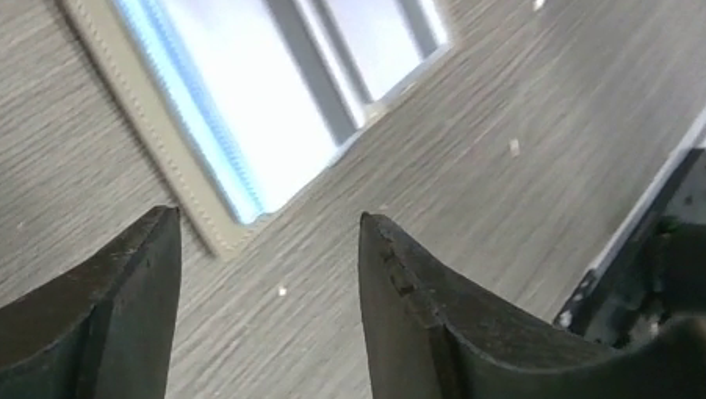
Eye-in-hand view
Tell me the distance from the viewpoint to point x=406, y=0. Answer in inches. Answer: Approx. 11.1 in.
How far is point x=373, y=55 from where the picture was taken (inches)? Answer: Approx. 10.7 in.
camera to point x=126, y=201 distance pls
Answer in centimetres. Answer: Approx. 21.0 cm.
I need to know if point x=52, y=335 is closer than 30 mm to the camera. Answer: No.
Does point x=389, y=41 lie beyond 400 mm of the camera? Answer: No.
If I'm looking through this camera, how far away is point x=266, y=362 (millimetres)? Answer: Approx. 251 mm.
